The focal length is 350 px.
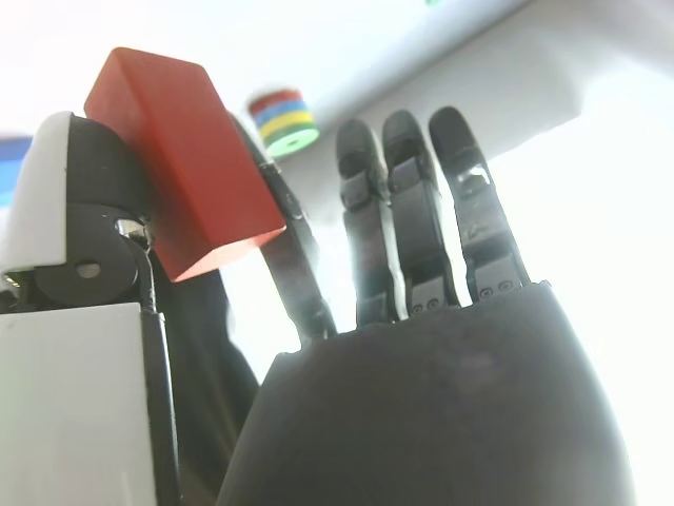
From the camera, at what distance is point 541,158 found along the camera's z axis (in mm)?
272

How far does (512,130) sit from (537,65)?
0.044 metres

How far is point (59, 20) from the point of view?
0.114m

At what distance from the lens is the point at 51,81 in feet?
0.462

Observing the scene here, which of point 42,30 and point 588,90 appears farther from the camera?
point 588,90

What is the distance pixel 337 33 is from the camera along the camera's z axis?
193 millimetres

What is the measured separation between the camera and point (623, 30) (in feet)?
0.679

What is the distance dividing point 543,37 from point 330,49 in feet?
0.497

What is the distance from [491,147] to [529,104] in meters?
0.038

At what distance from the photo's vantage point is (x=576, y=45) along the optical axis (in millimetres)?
226

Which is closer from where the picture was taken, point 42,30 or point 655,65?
point 42,30

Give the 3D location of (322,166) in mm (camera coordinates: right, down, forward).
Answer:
(-40, -109, 367)

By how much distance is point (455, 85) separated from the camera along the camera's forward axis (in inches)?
11.00

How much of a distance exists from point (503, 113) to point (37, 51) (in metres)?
0.271

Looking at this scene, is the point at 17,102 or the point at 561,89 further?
the point at 561,89

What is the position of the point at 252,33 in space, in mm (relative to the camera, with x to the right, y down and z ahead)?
(-51, -111, 162)

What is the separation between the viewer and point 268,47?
0.180m

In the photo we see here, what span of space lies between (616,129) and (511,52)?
0.092 metres

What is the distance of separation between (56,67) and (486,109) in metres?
0.262

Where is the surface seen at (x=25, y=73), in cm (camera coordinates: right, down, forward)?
(-13.1, -7.6, 13.0)

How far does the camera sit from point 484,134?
27.5 cm
